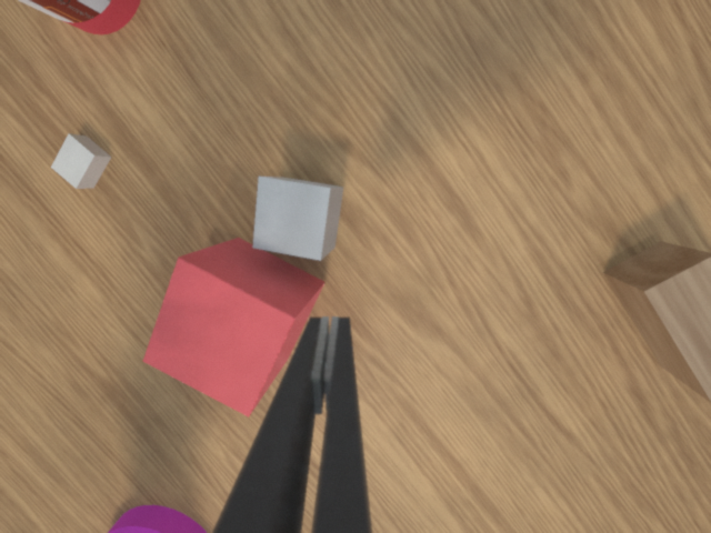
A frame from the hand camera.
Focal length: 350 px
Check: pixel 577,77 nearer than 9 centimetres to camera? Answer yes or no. No
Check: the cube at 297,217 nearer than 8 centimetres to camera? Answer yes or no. No
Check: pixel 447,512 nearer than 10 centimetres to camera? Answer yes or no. No
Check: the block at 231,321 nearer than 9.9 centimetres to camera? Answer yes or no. No
